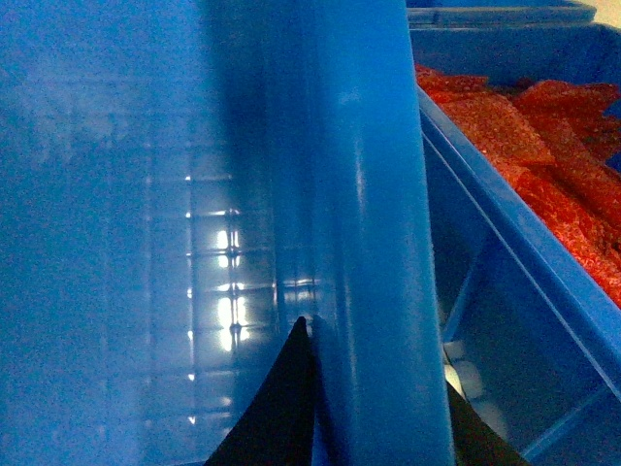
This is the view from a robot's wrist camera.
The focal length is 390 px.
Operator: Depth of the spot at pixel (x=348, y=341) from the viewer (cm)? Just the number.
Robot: 6.1
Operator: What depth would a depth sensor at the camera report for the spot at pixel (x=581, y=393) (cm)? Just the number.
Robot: 17.5
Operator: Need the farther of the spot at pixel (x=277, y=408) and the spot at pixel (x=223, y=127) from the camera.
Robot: spot at pixel (x=223, y=127)
